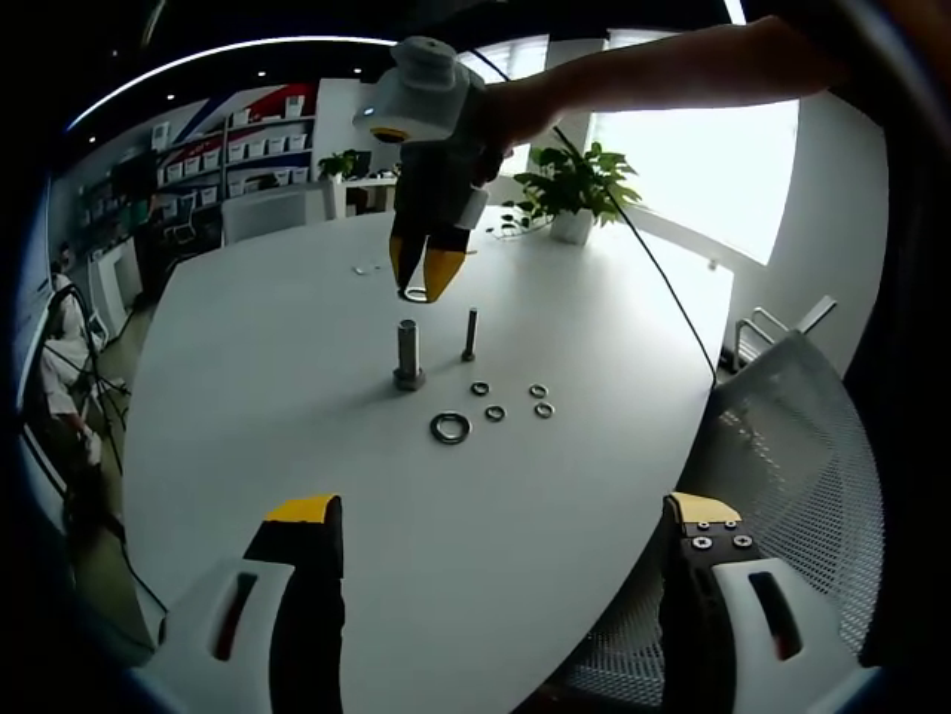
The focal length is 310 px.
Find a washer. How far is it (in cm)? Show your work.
Pixel: (440, 417)
Endpoints: (430, 428), (471, 428)
Apparent span = 471 - 430 = 41 px
Physical span ≈ 3.7 cm
Distance from the camera = focal length * physical span / apparent span = 310 * 3.7 / 41 = 28.0 cm
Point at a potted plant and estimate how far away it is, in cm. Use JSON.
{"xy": [569, 192], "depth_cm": 85.2}
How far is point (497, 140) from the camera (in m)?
0.189
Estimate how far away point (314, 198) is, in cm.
89.7
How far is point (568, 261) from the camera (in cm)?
78.6
